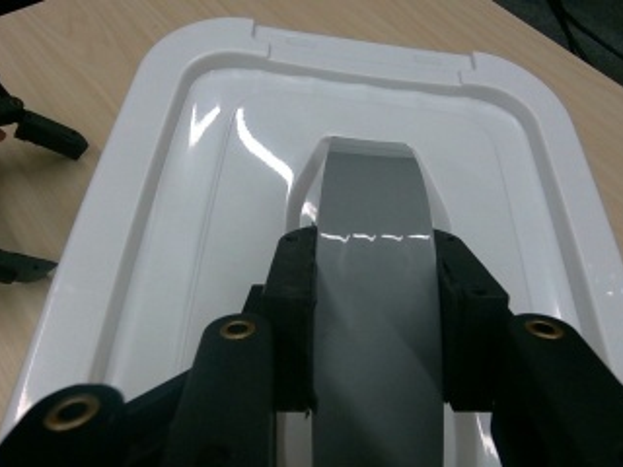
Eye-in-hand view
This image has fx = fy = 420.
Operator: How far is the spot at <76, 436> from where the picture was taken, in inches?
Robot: About 2.1 inches.
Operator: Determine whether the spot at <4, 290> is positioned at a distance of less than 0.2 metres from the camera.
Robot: No.
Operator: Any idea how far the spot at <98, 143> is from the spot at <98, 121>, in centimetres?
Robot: About 2.2 centimetres.
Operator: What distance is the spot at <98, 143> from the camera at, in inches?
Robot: About 12.7 inches.
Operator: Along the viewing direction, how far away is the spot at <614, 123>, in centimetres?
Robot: About 35.4 centimetres.
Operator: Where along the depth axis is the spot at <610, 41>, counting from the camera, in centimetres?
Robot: About 141.0 centimetres.
